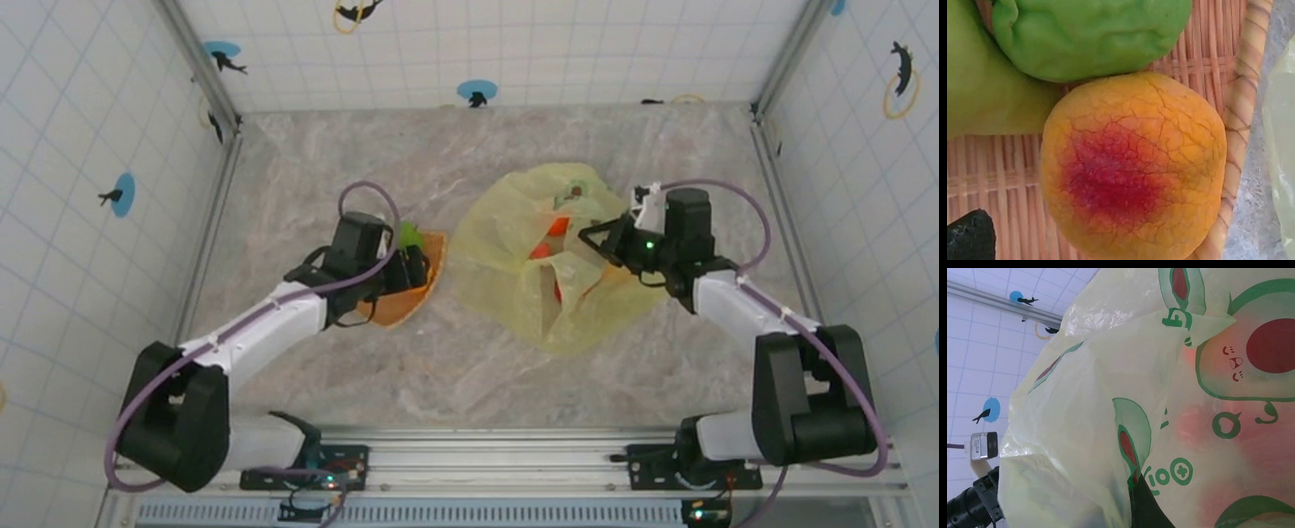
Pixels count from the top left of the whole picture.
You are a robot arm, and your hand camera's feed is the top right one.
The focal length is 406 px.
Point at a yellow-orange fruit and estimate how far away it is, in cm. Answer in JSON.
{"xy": [1134, 170], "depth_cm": 10.9}
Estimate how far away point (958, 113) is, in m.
0.10
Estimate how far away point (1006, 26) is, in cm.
10.8
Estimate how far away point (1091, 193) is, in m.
0.11
